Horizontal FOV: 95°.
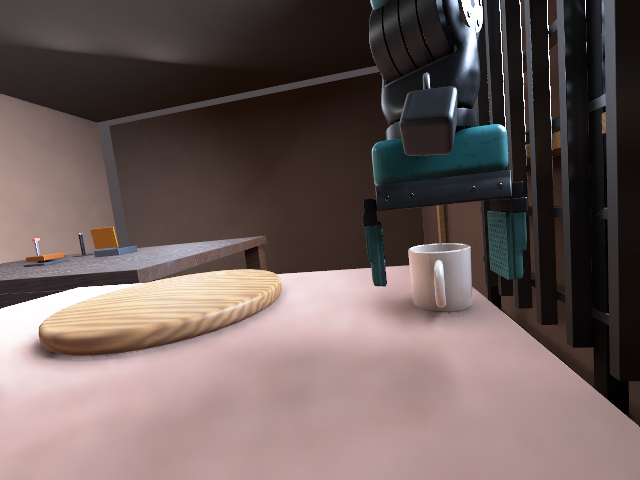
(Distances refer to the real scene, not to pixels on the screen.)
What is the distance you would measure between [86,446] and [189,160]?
4809mm

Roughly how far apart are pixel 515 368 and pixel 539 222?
679 millimetres

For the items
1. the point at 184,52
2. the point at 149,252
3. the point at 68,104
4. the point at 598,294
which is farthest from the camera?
the point at 68,104

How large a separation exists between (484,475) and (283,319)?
299 mm

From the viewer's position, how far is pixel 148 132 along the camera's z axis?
4.521 meters

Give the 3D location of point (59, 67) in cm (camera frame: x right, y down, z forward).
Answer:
(-259.9, -172.1, 290.5)

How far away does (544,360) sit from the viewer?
250 millimetres

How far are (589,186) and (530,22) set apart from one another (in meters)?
0.436

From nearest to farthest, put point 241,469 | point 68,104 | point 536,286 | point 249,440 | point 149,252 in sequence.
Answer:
point 241,469, point 249,440, point 536,286, point 149,252, point 68,104

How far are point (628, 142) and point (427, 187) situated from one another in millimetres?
534

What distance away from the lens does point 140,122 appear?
4528mm

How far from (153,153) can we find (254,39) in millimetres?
2698

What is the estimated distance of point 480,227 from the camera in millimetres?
1632

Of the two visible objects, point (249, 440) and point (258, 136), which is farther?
point (258, 136)

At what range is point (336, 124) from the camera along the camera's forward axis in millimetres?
3968

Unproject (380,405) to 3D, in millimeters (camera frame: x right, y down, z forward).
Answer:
(45, 123, 216)

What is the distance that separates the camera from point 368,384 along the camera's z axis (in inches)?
9.55

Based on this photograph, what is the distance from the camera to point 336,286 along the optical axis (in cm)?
56.9

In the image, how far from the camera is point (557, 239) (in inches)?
36.81

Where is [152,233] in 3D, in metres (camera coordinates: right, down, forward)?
(-2.710, -0.105, 4.709)

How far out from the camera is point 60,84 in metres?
3.222

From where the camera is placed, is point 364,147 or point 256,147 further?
point 256,147

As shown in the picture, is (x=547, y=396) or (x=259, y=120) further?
(x=259, y=120)
